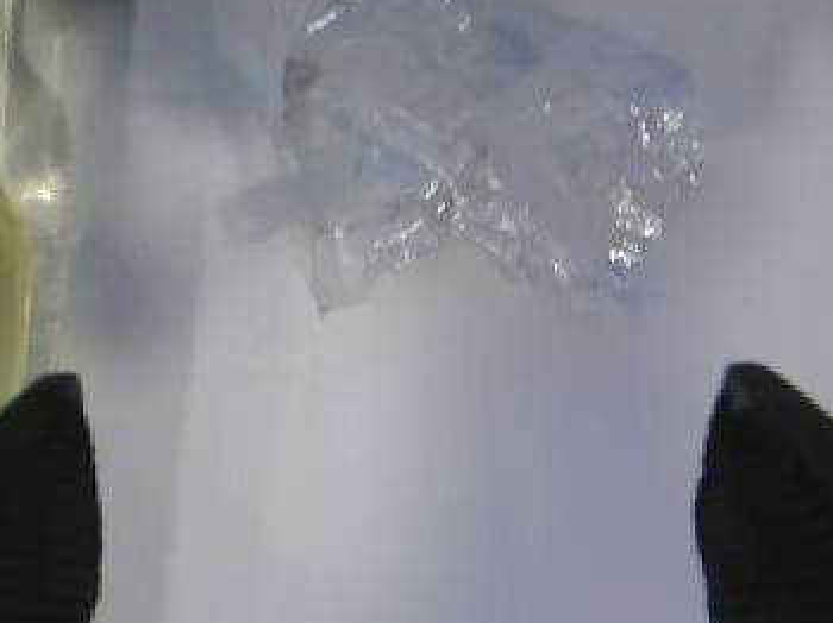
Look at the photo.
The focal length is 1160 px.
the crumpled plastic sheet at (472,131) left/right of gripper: right
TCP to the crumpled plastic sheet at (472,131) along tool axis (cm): 9.6
